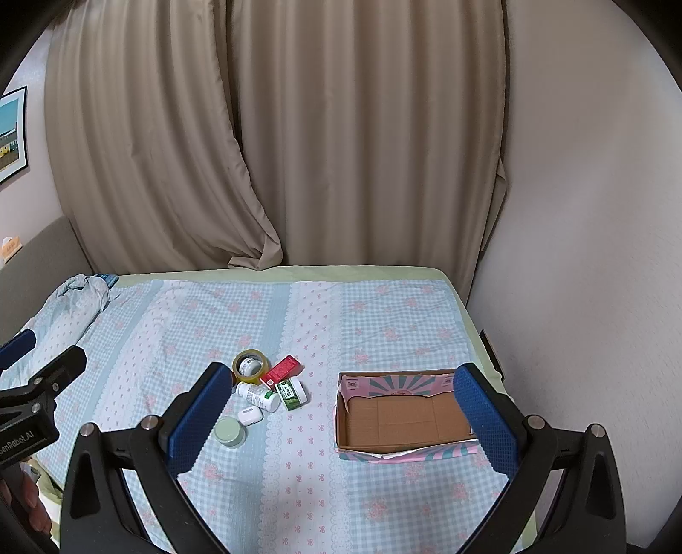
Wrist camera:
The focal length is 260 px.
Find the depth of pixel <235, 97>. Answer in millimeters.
Its depth is about 666 mm.
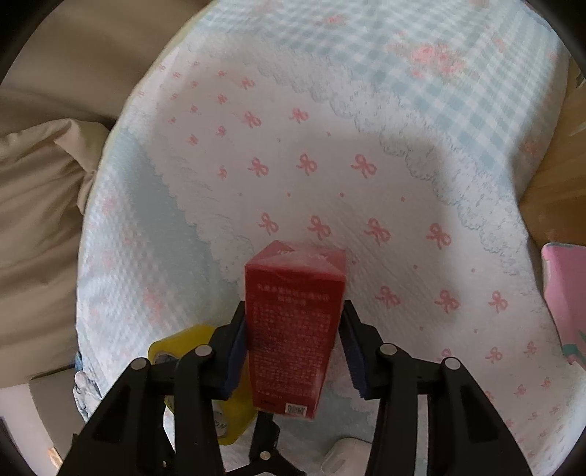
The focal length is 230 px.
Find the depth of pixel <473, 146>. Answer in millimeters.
Its depth is about 96 mm.
